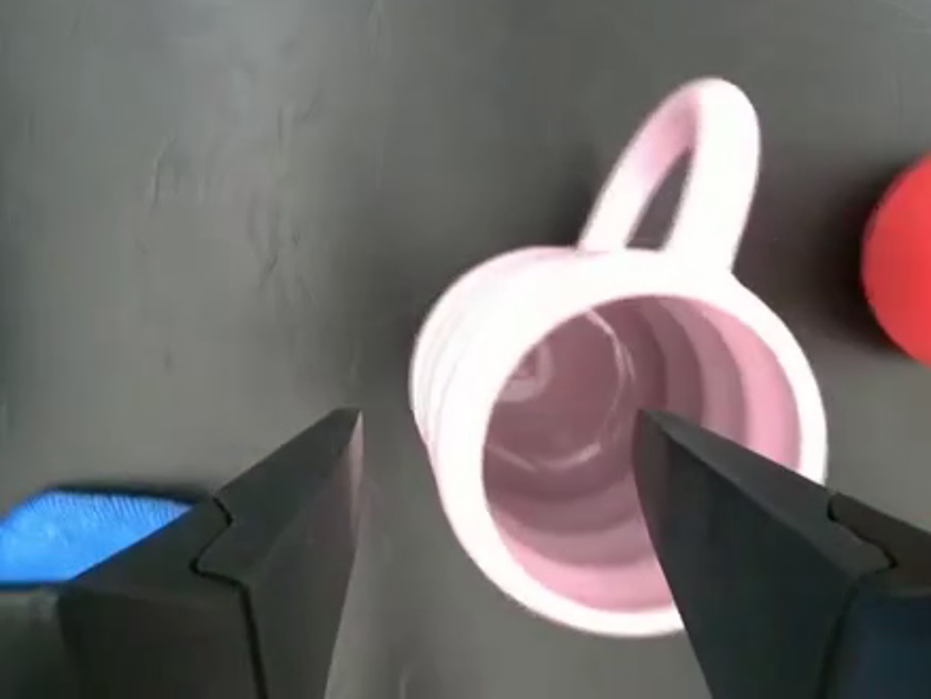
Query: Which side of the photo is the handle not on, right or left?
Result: Left.
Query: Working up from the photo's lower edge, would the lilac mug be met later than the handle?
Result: No.
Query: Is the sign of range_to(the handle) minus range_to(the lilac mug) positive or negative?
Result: Negative.
